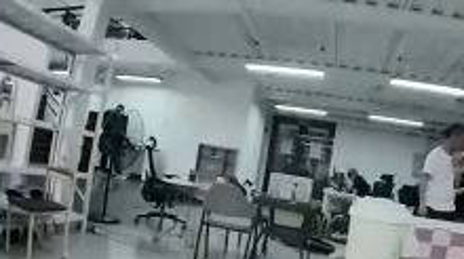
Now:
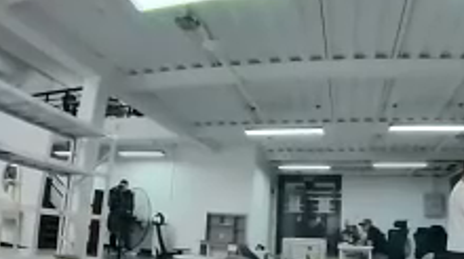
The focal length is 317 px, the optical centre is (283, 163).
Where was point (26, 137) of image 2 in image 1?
[25, 50]
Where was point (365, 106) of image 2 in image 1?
[370, 55]
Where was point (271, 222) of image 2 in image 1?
[261, 159]
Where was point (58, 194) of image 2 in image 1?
[52, 112]
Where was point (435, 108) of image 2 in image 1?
[439, 68]
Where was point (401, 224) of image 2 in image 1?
[388, 178]
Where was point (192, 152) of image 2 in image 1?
[190, 82]
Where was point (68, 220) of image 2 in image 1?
[61, 135]
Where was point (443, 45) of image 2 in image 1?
[457, 5]
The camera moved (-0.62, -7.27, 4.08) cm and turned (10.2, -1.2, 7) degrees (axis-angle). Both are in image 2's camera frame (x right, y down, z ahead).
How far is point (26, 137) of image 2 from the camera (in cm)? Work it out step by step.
Match in image 1: (25, 50)
Lens distortion: too large to triangulate
Depth ≈ 455.6 cm
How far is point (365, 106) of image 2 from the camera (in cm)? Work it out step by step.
Match in image 1: (370, 55)
Lens distortion: too large to triangulate
Depth ≈ 462.9 cm
